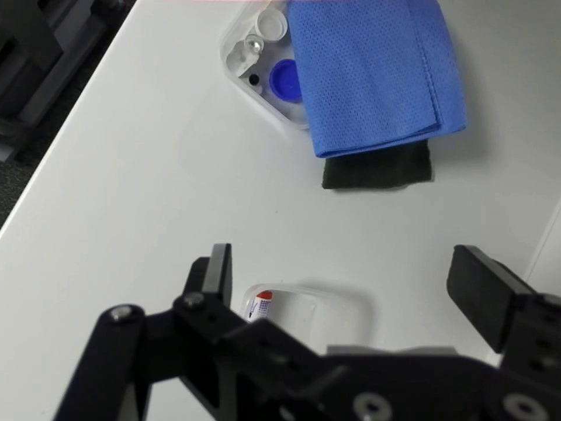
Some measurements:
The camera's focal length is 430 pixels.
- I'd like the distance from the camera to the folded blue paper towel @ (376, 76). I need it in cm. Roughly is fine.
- It's about 37 centimetres away.
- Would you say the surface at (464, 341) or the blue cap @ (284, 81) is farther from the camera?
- The farther one is the surface at (464, 341).
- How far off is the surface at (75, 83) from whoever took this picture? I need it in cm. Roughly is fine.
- It's roughly 105 centimetres from the lens.
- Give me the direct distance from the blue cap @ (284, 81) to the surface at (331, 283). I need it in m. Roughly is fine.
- That's roughly 0.21 metres.
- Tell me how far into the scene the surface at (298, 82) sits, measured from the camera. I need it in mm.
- About 416 millimetres.
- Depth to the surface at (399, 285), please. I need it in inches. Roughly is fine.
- Somewhere near 19 inches.
